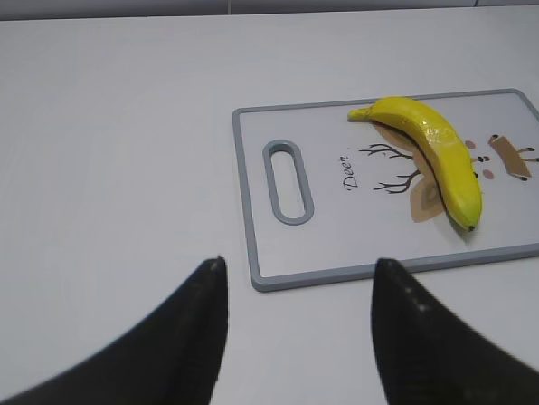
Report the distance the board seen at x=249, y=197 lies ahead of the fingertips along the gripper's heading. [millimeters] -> Approx. 292 millimeters
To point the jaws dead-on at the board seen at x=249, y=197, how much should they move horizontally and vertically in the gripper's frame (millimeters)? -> Left 45 millimeters and down 98 millimeters
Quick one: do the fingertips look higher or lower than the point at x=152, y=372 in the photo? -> Higher
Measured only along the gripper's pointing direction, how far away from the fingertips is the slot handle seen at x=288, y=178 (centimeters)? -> Approx. 31.9 centimeters
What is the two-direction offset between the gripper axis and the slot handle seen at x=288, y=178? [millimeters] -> Left 8 millimeters and down 89 millimeters
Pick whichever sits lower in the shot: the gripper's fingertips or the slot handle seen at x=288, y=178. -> The gripper's fingertips
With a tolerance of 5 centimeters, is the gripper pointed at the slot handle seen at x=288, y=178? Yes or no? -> No
